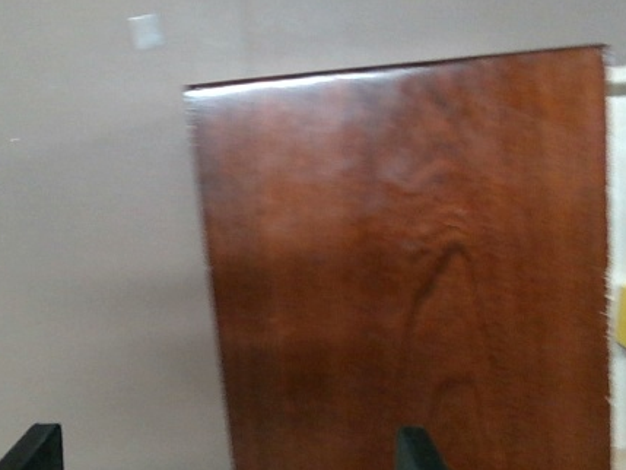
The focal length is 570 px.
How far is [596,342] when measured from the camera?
1.244 feet

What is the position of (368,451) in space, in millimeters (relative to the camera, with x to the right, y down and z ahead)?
(36, 144, 381)

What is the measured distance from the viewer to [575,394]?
0.384m

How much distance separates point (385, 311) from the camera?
1.198 feet

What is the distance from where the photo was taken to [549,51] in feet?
1.141

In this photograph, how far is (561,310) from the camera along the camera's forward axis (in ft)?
1.226

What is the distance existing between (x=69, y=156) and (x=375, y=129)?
0.332 meters

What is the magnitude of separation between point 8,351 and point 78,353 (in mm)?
73

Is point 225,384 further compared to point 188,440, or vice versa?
point 188,440

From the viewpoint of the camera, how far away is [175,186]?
54.5 cm

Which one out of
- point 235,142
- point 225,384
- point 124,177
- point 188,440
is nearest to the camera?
point 235,142

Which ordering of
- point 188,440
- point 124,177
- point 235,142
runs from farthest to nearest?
point 188,440, point 124,177, point 235,142

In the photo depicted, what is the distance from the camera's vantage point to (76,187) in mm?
537

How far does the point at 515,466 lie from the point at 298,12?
0.417 meters

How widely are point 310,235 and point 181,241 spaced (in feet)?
0.785

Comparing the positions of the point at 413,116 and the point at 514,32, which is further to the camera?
the point at 514,32

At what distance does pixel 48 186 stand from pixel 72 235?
54mm

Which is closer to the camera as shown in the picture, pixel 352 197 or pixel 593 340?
pixel 352 197

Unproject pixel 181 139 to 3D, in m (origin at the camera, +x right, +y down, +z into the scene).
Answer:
(-0.128, -0.093, 0.539)

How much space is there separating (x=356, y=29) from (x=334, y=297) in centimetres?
29.3

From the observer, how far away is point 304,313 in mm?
361

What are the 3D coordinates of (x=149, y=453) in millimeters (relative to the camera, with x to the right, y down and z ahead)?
(-174, 232, 590)

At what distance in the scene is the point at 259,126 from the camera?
34.0 cm
